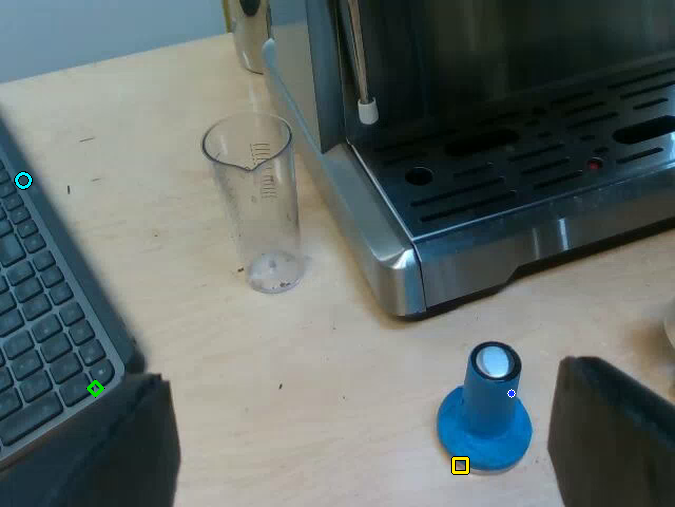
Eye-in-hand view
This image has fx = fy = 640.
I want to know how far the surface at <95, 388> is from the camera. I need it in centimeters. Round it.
37 centimetres from the camera.
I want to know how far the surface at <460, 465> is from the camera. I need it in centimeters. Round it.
It's 35 centimetres away.
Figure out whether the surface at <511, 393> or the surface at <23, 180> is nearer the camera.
The surface at <511, 393>, I think.
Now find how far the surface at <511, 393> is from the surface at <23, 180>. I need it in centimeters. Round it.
Approximately 42 centimetres.
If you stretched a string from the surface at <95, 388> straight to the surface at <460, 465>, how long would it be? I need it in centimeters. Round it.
About 21 centimetres apart.
